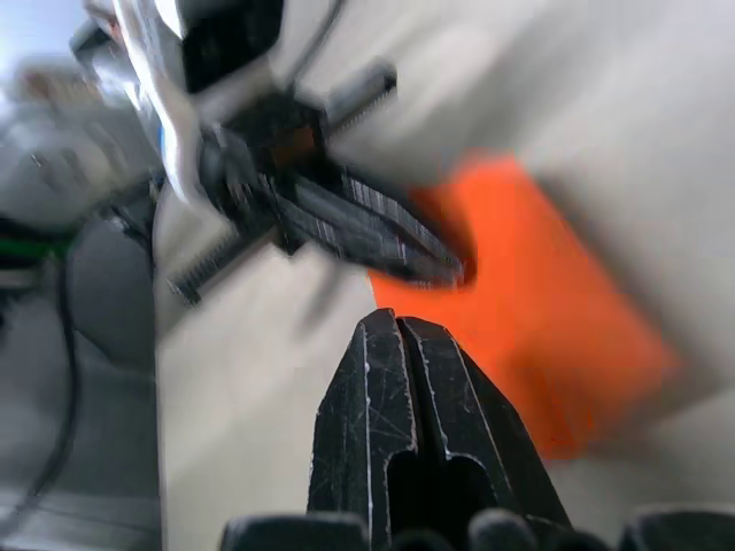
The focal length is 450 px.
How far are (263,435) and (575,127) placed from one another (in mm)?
147

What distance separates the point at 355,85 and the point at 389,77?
14 mm

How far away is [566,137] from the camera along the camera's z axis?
0.136m

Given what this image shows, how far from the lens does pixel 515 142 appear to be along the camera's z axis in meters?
0.152

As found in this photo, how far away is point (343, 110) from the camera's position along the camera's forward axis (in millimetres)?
164

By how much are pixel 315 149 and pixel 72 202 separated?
126 mm

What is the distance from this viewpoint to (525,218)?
131 millimetres

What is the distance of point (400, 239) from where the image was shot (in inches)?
5.46

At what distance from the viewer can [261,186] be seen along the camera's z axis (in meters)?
0.154

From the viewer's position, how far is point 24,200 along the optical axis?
19.8 centimetres

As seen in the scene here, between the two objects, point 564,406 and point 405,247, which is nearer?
point 564,406

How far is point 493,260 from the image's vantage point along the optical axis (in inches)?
5.28

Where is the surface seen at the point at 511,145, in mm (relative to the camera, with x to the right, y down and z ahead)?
(49, -44, 153)

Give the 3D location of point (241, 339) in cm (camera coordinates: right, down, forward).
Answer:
(-5.7, 2.9, 20.3)

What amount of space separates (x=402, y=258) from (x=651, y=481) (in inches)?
3.26

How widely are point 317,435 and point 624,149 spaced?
0.110 meters

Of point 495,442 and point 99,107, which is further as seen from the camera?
point 99,107

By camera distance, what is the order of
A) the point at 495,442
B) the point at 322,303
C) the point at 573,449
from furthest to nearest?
the point at 322,303 → the point at 573,449 → the point at 495,442

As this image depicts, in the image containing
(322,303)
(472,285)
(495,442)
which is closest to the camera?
(495,442)

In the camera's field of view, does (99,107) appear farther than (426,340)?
Yes

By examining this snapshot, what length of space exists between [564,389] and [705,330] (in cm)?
3.1

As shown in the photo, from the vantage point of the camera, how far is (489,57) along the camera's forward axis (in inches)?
7.09

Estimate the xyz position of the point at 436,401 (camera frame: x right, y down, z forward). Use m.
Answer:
(0.010, 0.019, 0.066)
